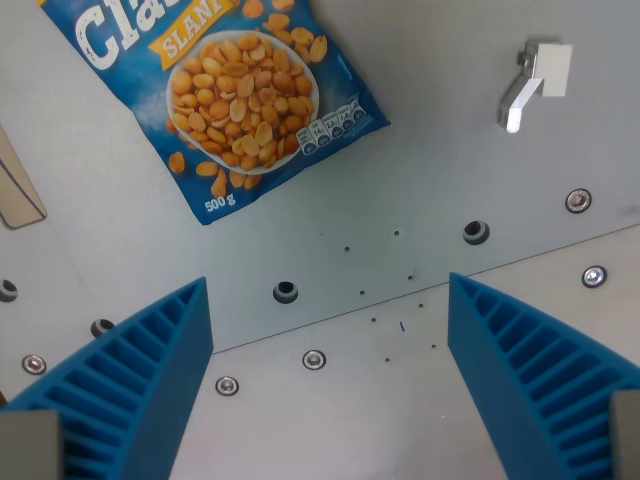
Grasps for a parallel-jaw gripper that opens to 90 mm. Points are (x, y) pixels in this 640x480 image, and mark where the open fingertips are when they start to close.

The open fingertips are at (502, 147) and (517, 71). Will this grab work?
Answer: No

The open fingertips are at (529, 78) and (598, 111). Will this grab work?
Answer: No

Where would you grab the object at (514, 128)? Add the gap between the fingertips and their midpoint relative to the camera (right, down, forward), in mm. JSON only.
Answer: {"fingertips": [[499, 73], [572, 101]], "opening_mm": 50, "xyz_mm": [129, -97, 371]}

